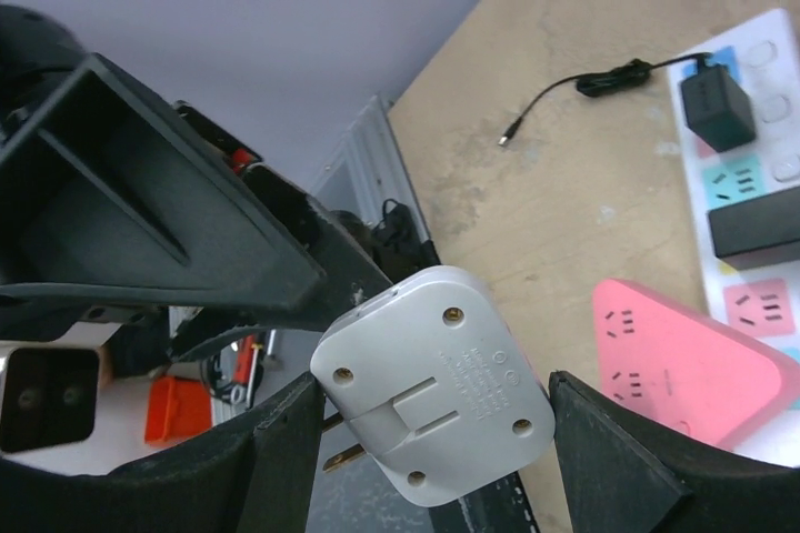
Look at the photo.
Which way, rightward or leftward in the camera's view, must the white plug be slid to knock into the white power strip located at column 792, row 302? rightward
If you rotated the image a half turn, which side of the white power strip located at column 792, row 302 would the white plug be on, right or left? right
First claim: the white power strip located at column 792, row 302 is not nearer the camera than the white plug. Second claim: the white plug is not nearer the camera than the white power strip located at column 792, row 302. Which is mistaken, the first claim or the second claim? the second claim
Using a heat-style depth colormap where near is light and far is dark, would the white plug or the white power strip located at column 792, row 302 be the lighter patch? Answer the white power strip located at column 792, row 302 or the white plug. the white plug
